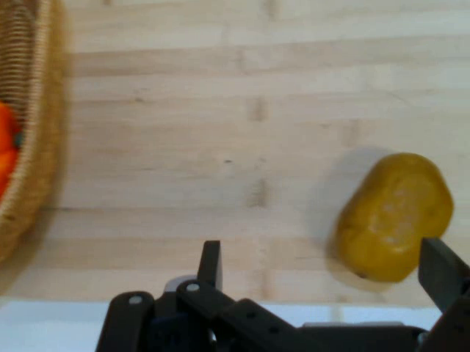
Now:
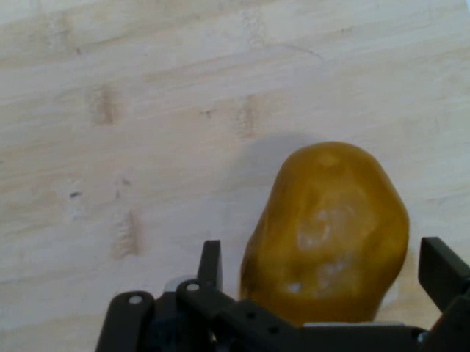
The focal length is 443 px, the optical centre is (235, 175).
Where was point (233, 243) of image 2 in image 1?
[328, 211]
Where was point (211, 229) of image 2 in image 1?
[315, 199]
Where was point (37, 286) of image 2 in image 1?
[193, 214]
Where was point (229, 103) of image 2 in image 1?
[341, 122]
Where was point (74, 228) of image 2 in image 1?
[224, 182]
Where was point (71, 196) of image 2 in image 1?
[225, 162]
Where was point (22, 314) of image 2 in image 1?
[180, 230]
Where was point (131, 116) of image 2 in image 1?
[274, 119]
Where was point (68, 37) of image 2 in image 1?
[241, 63]
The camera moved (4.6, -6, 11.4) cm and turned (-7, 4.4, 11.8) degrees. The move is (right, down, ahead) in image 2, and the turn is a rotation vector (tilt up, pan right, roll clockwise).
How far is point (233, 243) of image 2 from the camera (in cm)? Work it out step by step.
Same point in image 1: (328, 211)
Lens distortion: small
Corrected for the turn = (328, 211) rotated by (7, -4.4, -11.8) degrees = (293, 141)
Disparity in y = 141 − 243 = -102 px
Pixels from centre = 141 − 175 = -34 px
Depth = (focal length × move down − pixels from centre × move ahead) ÷ disparity = (443 × (-6) − (-34) × 11.4) ÷ (-102) = (-2658 − (-387.6)) ÷ (-102) = -2270.4 ÷ (-102) = 22.3 cm
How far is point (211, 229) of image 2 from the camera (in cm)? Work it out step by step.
Same point in image 1: (315, 199)
Lens distortion: small
Corrected for the turn = (315, 199) rotated by (7, -4.4, -11.8) degrees = (278, 132)
Disparity in y = 132 − 229 = -97 px
Pixels from centre = 132 − 175 = -43 px
Depth = (focal length × move down − pixels from centre × move ahead) ÷ disparity = (443 × (-6) − (-43) × 11.4) ÷ (-97) = (-2658 − (-490.2)) ÷ (-97) = -2167.8 ÷ (-97) = 22.3 cm
